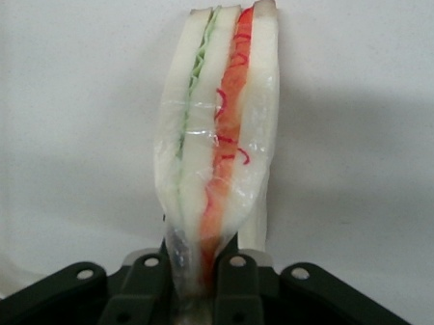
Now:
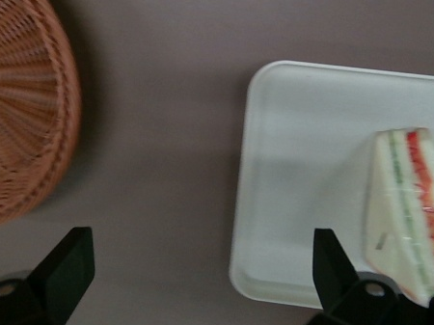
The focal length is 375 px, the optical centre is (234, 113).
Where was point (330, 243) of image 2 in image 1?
on the gripper
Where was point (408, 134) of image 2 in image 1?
[242, 12]
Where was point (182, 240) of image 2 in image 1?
out of view
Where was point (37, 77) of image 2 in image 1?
out of view
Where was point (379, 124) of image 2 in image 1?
out of view
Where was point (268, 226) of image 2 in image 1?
[35, 181]
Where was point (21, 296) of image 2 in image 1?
on the gripper
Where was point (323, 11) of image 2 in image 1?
out of view
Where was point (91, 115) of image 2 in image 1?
out of view
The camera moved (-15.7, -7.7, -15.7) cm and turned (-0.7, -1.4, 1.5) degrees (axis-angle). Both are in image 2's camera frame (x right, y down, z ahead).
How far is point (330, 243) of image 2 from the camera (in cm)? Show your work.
Same point in image 1: it moves with the camera, so can't triangulate
Estimated depth ~ 13.0 cm
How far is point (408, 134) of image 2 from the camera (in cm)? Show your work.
Same point in image 1: (242, 12)
Lens distortion: small
Corrected for the turn = (242, 12) rotated by (0.7, 1.4, -1.5) degrees = (248, 7)
Disparity in x = 248 - 408 = -160 px
Pixels from centre = 248 - 234 = 14 px
Depth = (focal length * move right - pixels from centre * move ahead) / disparity = (375 * (-15.7) - 14 * (-15.7)) / (-160) = (-5887.5 - (-219.8)) / (-160) = -5667.7 / (-160) = 35.4 cm
